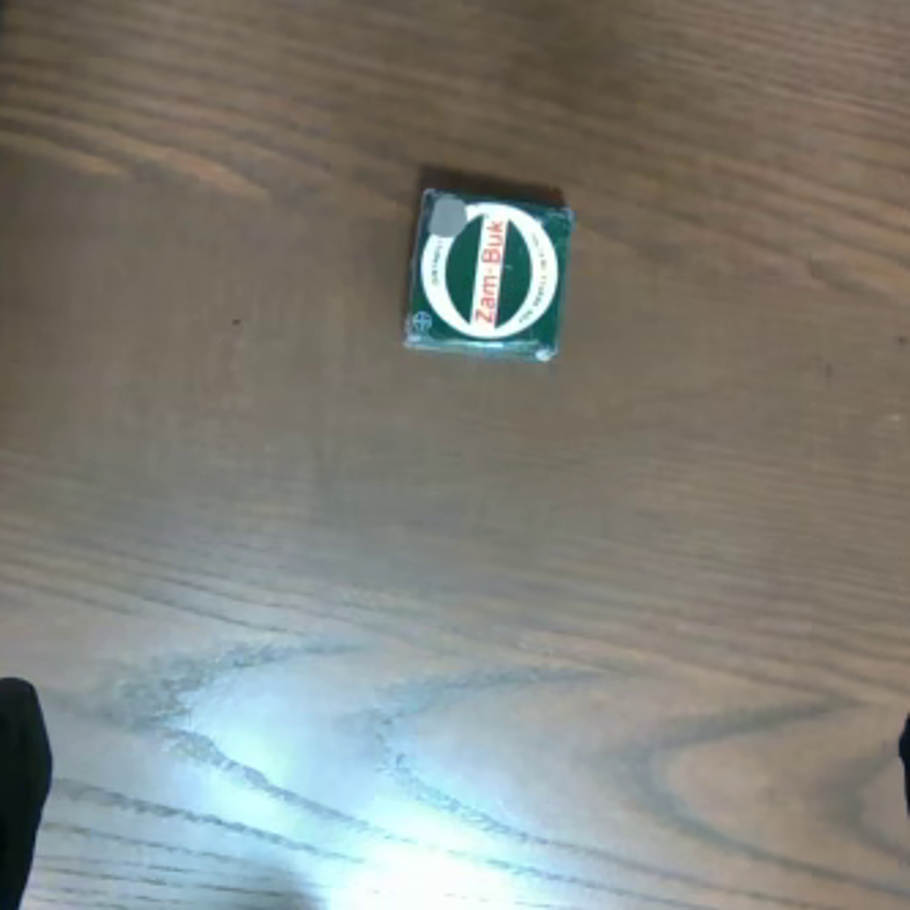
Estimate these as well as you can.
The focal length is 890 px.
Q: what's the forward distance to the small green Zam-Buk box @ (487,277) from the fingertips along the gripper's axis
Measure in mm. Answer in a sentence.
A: In the pointing direction, the distance still to close between the jaws and the small green Zam-Buk box @ (487,277) is 281mm.
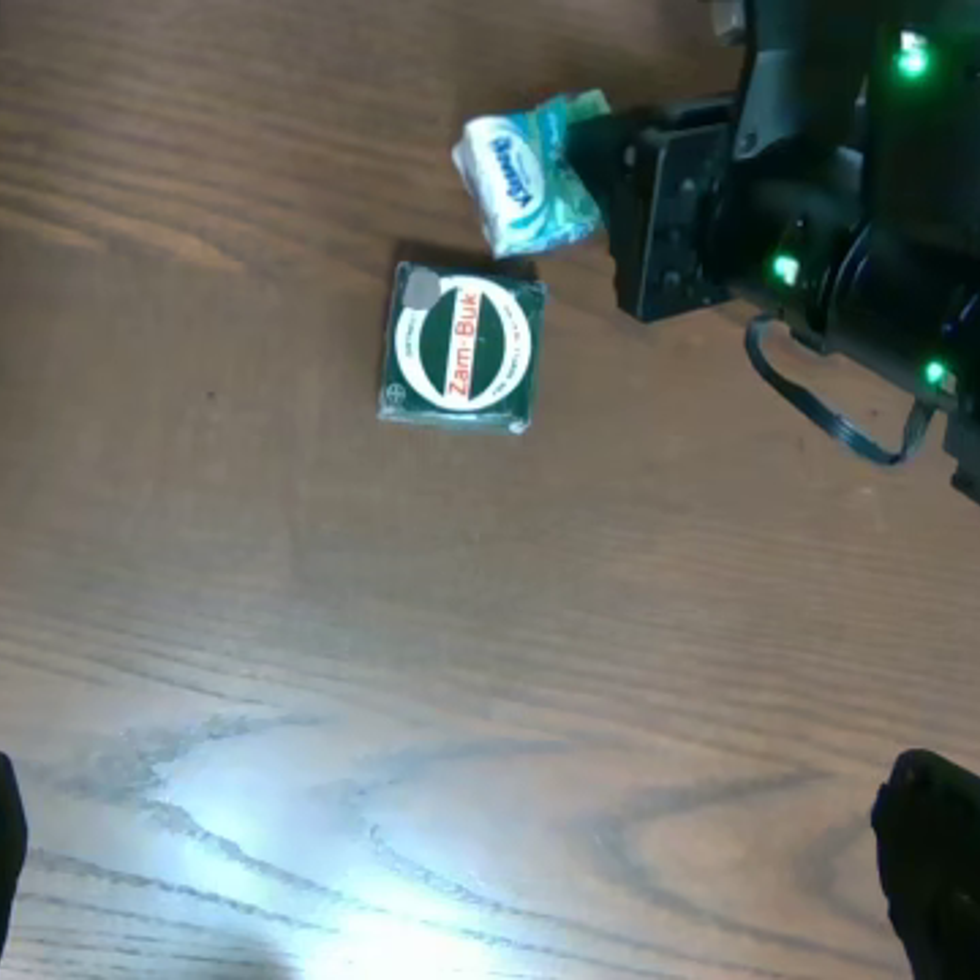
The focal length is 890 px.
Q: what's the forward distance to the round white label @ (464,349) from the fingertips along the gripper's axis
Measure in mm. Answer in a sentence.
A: In the pointing direction, the distance still to close between the jaws and the round white label @ (464,349) is 281mm.
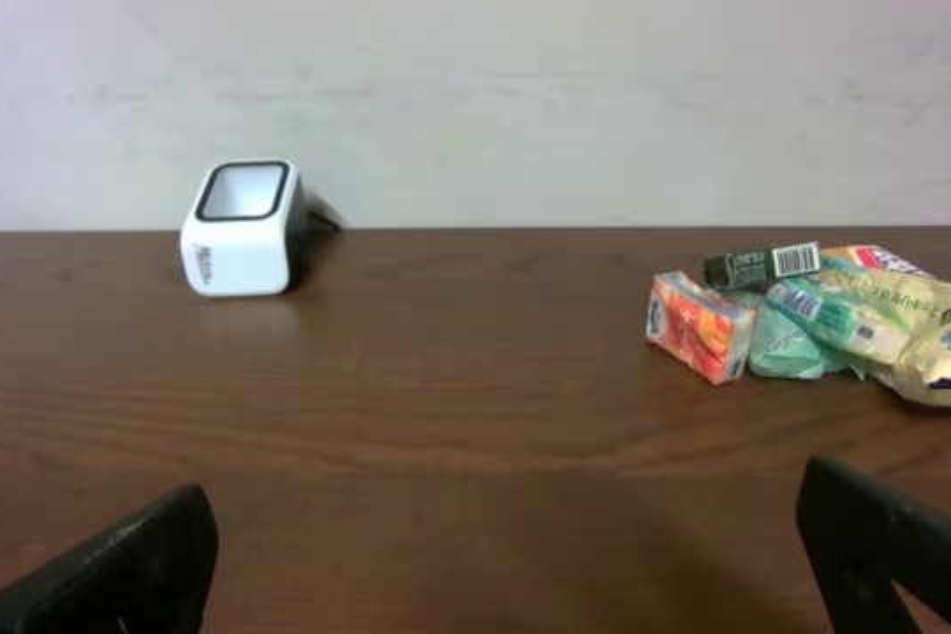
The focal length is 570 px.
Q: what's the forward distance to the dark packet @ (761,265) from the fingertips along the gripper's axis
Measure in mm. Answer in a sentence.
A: In the pointing direction, the distance still to close between the jaws and the dark packet @ (761,265) is 300mm.
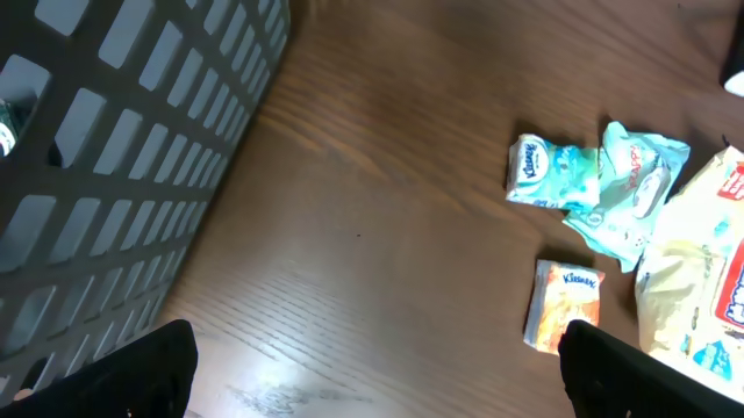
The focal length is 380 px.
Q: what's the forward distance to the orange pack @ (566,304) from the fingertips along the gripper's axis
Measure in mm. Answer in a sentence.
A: In the pointing direction, the distance still to close between the jaws and the orange pack @ (566,304) is 169mm.
